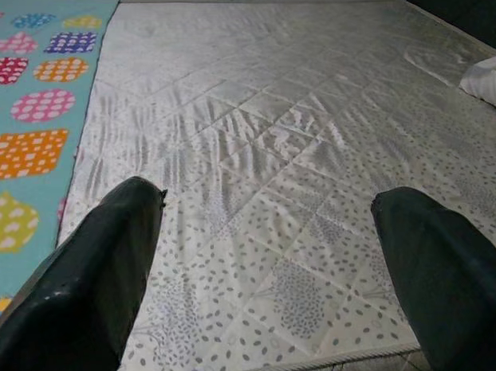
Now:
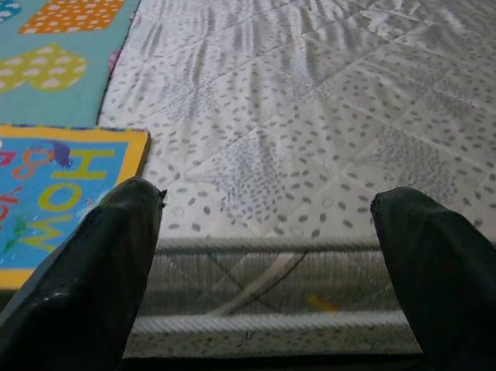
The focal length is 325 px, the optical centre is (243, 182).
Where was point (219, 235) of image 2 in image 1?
out of view
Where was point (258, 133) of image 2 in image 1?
[182, 276]
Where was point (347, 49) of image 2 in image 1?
[254, 177]
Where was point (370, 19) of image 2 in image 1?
[275, 136]
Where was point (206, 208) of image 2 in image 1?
[142, 359]
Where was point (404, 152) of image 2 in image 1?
[290, 282]
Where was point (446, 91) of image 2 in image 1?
[325, 215]
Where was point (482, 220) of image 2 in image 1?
[338, 340]
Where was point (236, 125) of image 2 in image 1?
[165, 270]
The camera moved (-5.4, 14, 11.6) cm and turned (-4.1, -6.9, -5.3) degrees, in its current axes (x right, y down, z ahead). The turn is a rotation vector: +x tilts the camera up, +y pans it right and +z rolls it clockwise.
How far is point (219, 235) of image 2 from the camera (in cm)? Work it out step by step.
In image 1: out of view, so can't triangulate
Depth by eye ≈ 25.2 cm
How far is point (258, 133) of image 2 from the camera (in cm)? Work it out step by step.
In image 1: (182, 276)
Lens distortion: small
With the camera's turn undone = (182, 276) rotated by (4.1, 6.9, 5.3) degrees = (215, 246)
Shift in y = 246 - 133 = 113 px
Pixels from centre = 246 - 182 = 64 px
Depth = (focal length * move down - pixels from centre * move ahead) / shift = (325 * 14 - 64 * 11.6) / 113 = (4550 - 742.4) / 113 = 3807.6 / 113 = 33.7 cm
